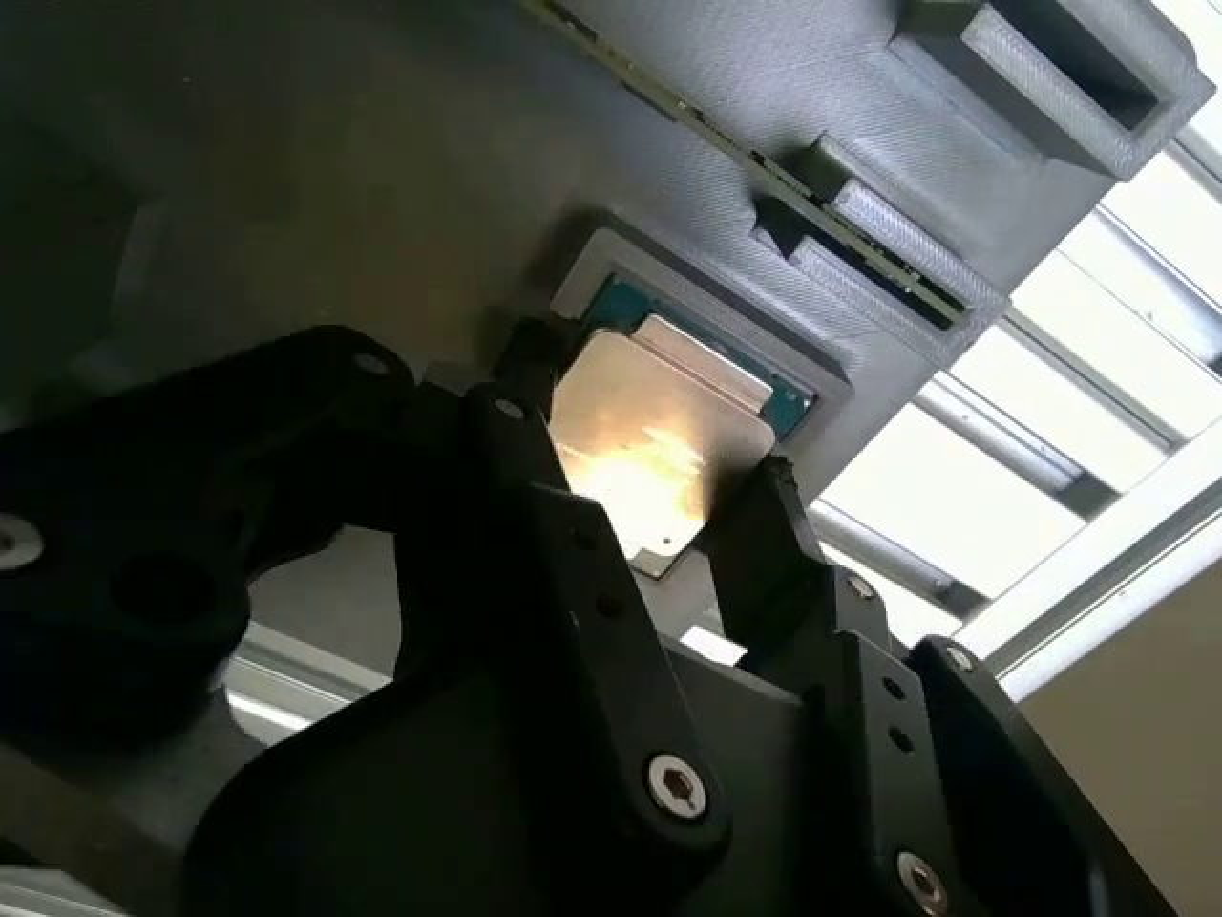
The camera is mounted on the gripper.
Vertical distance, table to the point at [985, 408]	0 millimetres
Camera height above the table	139 millimetres
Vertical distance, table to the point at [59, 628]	97 millimetres
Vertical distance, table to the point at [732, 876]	104 millimetres
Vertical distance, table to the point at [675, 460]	16 millimetres
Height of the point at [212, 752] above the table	99 millimetres
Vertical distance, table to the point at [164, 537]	85 millimetres
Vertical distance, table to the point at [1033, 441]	0 millimetres
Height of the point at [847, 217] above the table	27 millimetres
